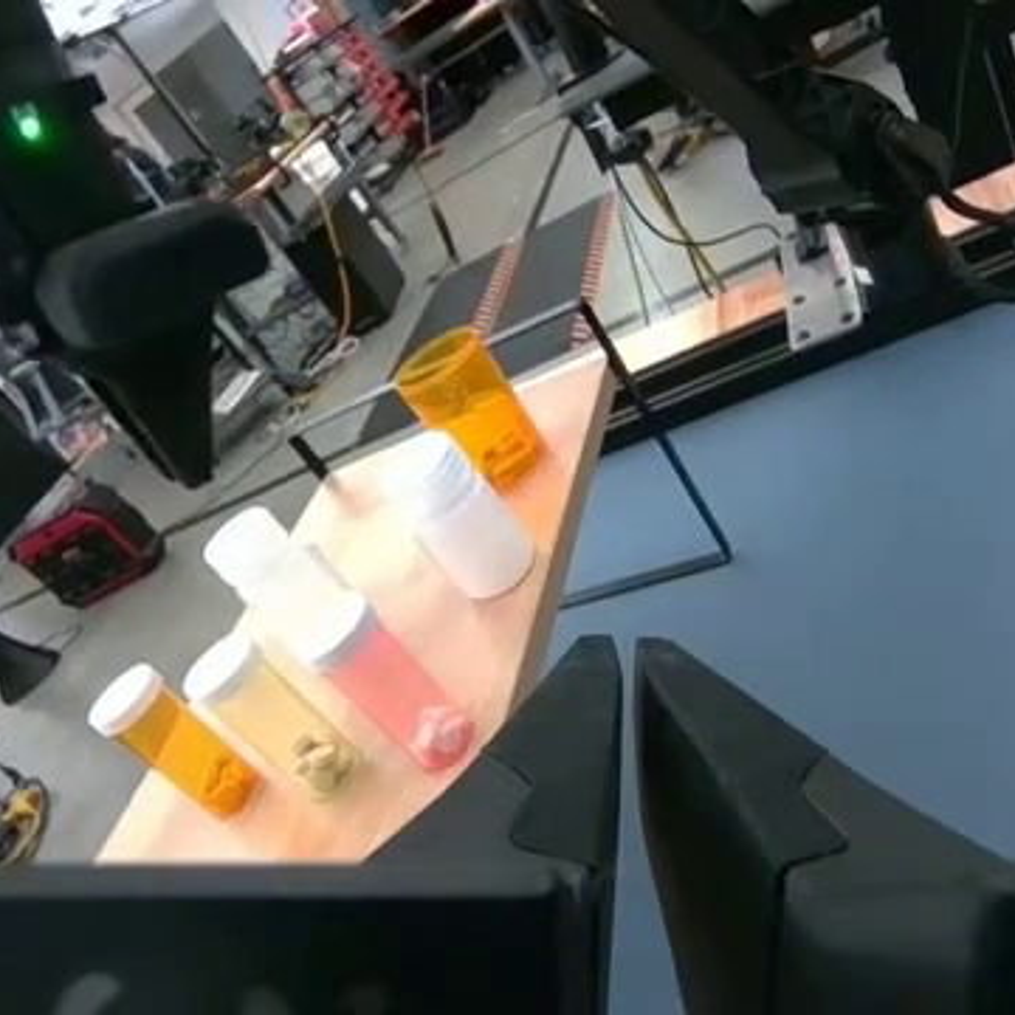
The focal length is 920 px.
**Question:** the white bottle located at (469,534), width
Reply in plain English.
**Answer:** The span of the white bottle located at (469,534) from edge to edge is 34 mm.

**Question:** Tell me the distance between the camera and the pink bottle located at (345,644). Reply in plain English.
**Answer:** The pink bottle located at (345,644) has a depth from the camera of 265 mm.

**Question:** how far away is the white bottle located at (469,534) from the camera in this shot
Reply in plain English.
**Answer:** From the lens, the white bottle located at (469,534) is about 338 mm away.

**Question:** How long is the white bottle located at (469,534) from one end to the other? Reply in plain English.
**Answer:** Physically, the white bottle located at (469,534) is about 65 mm in length.

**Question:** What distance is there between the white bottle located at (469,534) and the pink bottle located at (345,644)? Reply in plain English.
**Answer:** Going straight from the white bottle located at (469,534) to the pink bottle located at (345,644) covers 84 mm.

